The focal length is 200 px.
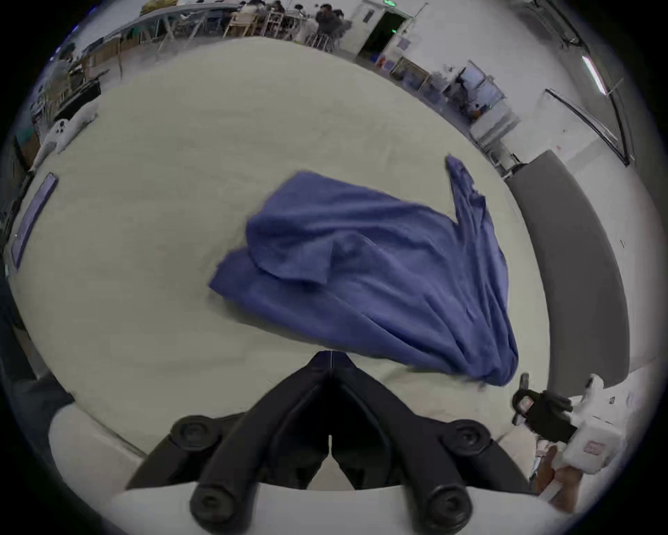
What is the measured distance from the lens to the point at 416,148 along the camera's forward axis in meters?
0.391

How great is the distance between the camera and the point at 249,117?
0.755ft

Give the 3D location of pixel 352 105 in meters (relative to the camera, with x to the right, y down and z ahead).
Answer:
(0.042, -0.377, 0.357)

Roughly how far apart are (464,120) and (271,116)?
881.2 centimetres

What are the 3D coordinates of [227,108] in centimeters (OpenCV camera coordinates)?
(-17.3, -26.0, 22.1)

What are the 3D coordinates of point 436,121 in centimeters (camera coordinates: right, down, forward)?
(46.1, -66.2, 65.4)

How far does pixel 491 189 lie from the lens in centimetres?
60.0

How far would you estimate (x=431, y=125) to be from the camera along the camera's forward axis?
573mm

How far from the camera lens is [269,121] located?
23.9cm

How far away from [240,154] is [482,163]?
1.119 metres

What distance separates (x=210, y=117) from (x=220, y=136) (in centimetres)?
6.2

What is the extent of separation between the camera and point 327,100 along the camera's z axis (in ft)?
1.066

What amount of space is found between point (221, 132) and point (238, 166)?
3.14 inches

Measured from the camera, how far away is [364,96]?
0.418 metres

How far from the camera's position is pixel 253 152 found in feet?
0.695

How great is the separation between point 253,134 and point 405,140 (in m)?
0.338

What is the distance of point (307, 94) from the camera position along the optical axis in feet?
1.022
